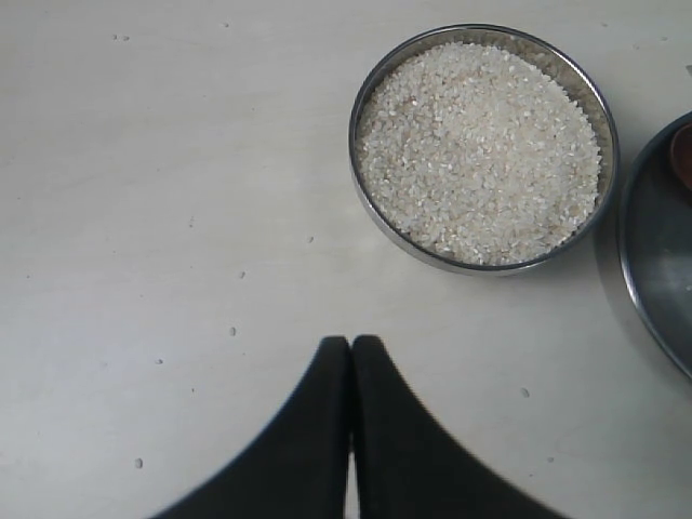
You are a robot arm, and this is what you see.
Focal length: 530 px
**Question:** lateral offset of the bowl located at (371, 207) from the gripper fingers? Use centimeters. Answer in a sentence.
**Answer:** The lateral move that lines the hand up with the bowl located at (371, 207) is 1.2 cm to the right.

**Question:** I want to know how far the bowl located at (371, 207) is from the camera. Use centimeters. Answer in a sentence.
**Answer:** The camera is separated from the bowl located at (371, 207) by 26.0 cm.

